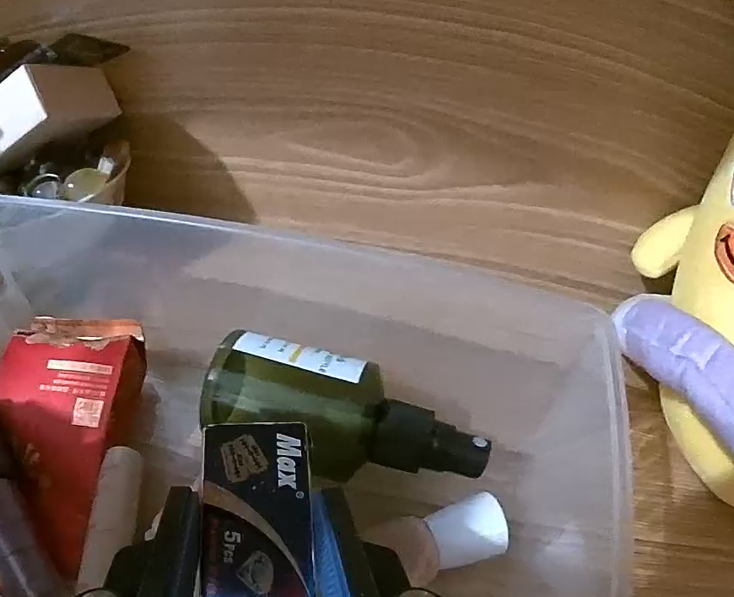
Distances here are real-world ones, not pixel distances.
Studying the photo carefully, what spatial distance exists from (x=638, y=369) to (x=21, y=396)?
0.925 ft

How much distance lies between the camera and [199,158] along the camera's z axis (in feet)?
0.929

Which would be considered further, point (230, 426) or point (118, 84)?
point (118, 84)

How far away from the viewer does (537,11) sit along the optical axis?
211mm

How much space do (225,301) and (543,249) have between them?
0.603 feet

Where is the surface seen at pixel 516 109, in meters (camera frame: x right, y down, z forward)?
(0.078, -0.095, 0.242)

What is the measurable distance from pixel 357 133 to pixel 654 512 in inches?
8.86

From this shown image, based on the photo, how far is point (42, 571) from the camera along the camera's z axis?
11.4 centimetres

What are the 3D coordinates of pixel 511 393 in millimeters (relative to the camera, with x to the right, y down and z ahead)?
(52, 32, 179)

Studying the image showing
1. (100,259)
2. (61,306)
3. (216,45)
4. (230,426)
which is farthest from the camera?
(216,45)

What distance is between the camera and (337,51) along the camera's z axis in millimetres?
239

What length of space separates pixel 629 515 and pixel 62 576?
0.517 ft

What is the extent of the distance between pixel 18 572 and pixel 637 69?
0.321 metres

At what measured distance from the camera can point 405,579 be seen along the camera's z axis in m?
0.085

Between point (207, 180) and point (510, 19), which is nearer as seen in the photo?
point (510, 19)

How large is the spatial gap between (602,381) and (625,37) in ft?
0.580

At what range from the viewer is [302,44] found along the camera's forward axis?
23.9 centimetres

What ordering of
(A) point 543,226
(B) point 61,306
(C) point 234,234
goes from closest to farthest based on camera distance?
(C) point 234,234
(B) point 61,306
(A) point 543,226

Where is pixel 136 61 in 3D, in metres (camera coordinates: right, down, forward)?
(-0.119, -0.138, 0.250)

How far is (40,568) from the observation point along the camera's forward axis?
11.4 cm

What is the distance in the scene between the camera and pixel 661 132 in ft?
0.753

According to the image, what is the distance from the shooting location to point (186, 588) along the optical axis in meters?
0.079

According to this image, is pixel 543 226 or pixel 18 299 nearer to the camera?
pixel 18 299
